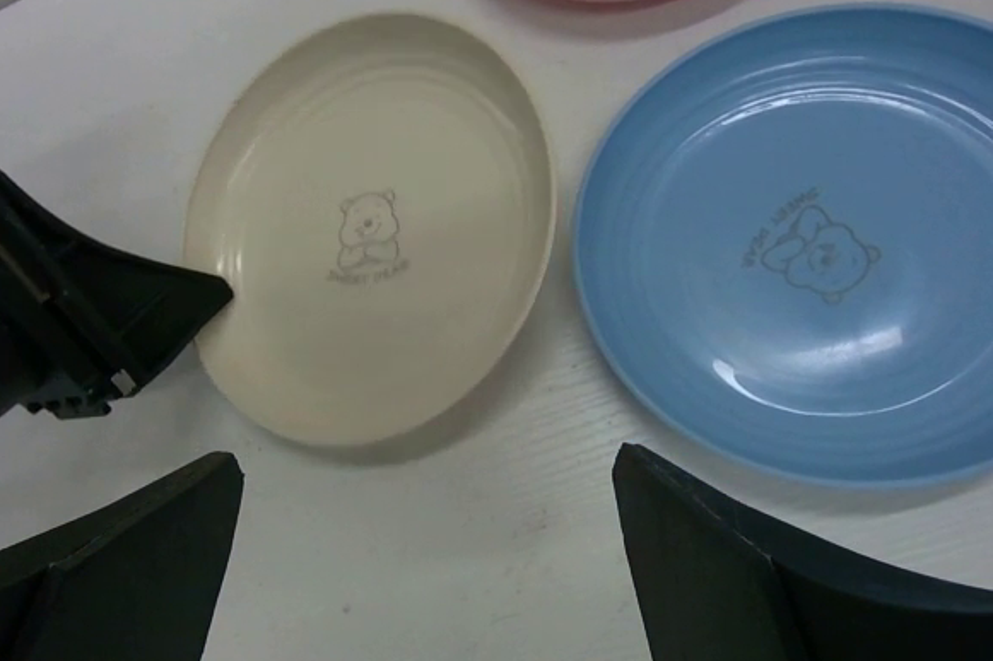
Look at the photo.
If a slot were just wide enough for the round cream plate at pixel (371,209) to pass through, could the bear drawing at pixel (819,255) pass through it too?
yes
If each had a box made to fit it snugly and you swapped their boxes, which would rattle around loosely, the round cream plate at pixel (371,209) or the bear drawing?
the bear drawing
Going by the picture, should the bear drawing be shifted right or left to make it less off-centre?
left
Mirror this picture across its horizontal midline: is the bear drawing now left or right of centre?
right
